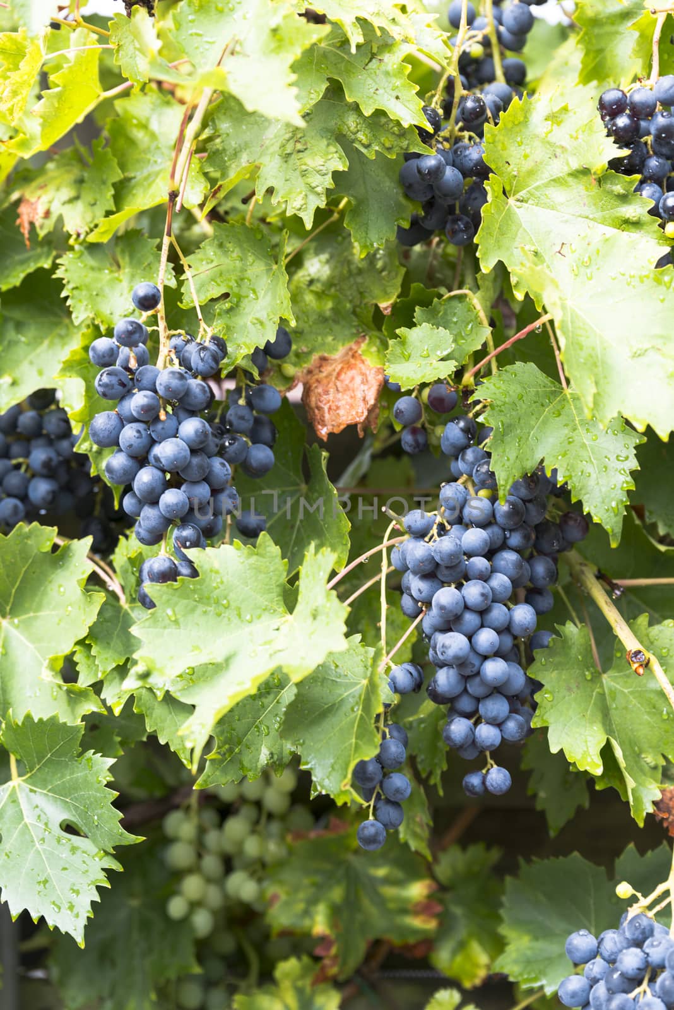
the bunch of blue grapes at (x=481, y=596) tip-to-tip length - 18 cm
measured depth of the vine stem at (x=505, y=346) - 65 cm
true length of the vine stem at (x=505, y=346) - 6 cm
